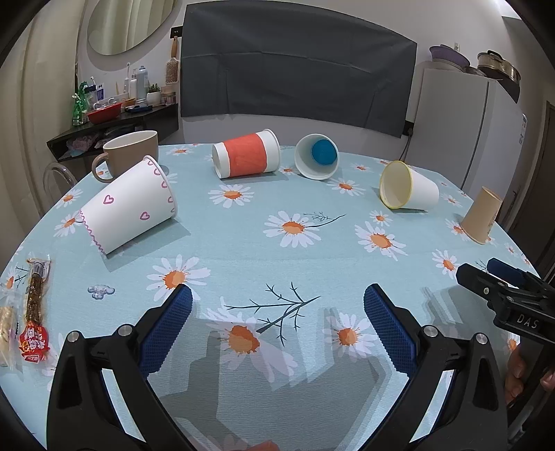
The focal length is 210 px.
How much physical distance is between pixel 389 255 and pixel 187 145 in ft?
1.520

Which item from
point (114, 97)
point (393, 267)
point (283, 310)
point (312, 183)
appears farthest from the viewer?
point (114, 97)

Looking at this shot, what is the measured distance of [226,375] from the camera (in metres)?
0.104

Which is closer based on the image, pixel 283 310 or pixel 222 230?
pixel 283 310

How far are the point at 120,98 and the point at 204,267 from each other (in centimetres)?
107.6

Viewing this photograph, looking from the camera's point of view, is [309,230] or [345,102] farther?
[345,102]

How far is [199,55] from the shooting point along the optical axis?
0.684 metres

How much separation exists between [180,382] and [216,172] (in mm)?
286

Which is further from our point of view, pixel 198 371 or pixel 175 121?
pixel 175 121

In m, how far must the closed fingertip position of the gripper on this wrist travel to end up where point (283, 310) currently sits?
0.033

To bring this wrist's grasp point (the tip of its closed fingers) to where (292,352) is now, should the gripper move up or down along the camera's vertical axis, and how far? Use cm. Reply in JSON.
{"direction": "down", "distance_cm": 4.8}

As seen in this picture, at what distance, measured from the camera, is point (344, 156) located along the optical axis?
1.568 ft

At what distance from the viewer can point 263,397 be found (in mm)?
96

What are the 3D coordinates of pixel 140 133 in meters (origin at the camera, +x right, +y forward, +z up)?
(-0.243, 0.299, 0.167)

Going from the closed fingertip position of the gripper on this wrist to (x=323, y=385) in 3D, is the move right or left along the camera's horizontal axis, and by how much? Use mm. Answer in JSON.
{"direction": "right", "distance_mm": 29}

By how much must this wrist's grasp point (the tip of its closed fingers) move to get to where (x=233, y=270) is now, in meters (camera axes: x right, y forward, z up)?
(-0.036, 0.044, -0.003)

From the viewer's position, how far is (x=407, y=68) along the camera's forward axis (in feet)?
2.412

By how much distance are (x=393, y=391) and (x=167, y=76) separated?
3.850 ft

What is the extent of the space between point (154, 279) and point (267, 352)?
109mm

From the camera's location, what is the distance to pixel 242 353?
0.119 m

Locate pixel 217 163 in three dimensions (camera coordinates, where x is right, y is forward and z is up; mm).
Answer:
(-87, 297, 92)

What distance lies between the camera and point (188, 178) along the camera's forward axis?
1.007 ft

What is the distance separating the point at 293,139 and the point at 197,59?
0.613m

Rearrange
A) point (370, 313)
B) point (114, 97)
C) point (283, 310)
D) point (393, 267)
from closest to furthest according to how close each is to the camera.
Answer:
point (370, 313), point (283, 310), point (393, 267), point (114, 97)

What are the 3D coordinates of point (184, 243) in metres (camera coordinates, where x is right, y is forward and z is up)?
(-0.089, 0.193, -0.017)

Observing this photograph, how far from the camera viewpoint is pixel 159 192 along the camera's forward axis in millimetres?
174

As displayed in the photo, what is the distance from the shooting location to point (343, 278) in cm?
17.9
